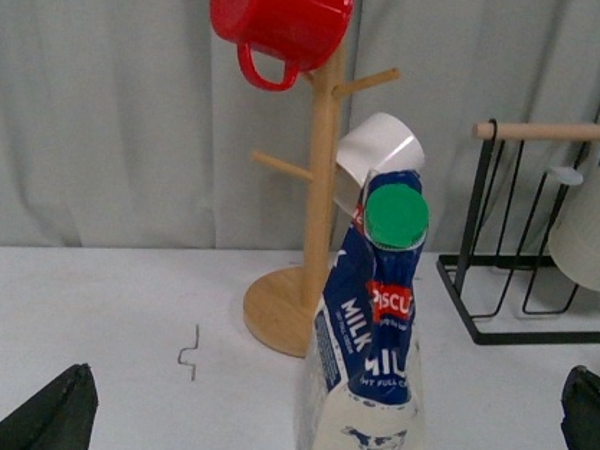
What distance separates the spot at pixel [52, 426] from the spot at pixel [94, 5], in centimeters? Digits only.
45.1
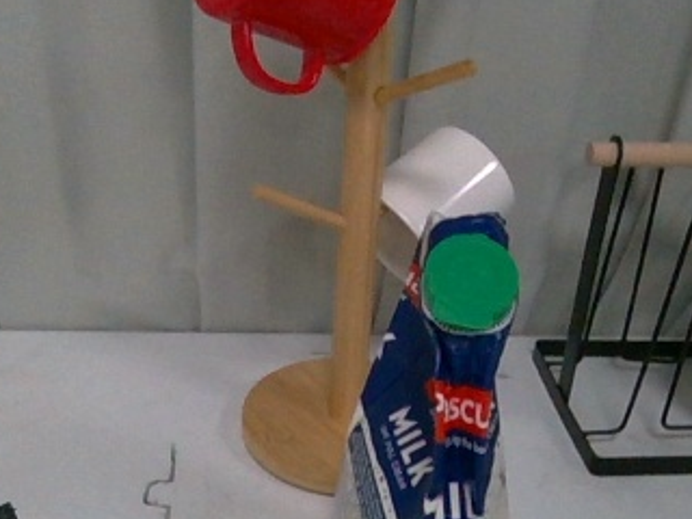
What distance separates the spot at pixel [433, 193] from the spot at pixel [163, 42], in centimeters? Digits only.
17.9
